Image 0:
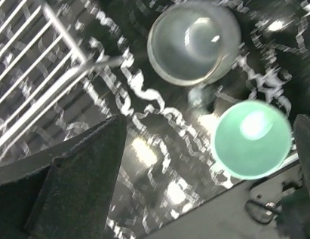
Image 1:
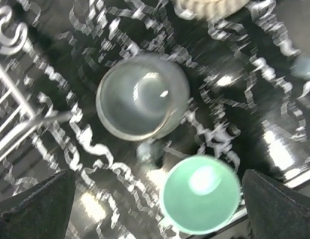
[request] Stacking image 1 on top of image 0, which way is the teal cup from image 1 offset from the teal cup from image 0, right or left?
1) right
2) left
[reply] 2)
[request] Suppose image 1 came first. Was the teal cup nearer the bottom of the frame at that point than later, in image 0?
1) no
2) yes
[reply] 2)
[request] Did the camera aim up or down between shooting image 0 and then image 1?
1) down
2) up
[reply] 2)
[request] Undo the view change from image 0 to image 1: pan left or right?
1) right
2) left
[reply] 2)
